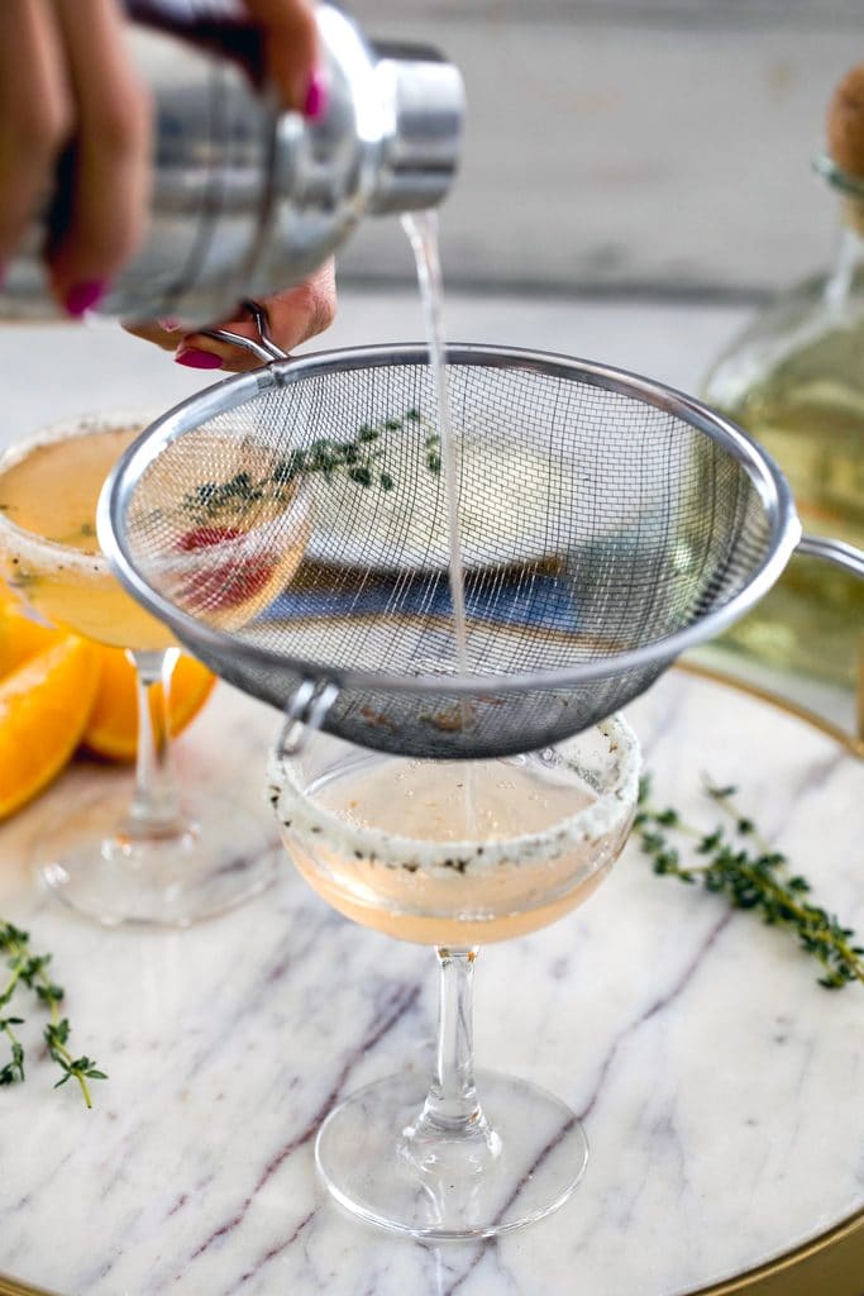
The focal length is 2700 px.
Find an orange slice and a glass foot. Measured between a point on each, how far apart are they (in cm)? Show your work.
Orange slice: pixel (123, 703), depth ≈ 80.3 cm
Glass foot: pixel (452, 1166), depth ≈ 67.0 cm
Gap in the image plane ≈ 14.8 cm
Depth gap = 80.3 − 67.0 = 13.3 cm
Straight-line distance = √(gap in the image plane² + depth gap²) = √(14.8² + 13.3²) = 19.9 cm
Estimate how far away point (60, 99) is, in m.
0.525
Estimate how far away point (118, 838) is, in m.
0.791
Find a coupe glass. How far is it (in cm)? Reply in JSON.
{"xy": [456, 905], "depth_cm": 60.9}
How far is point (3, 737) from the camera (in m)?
0.764
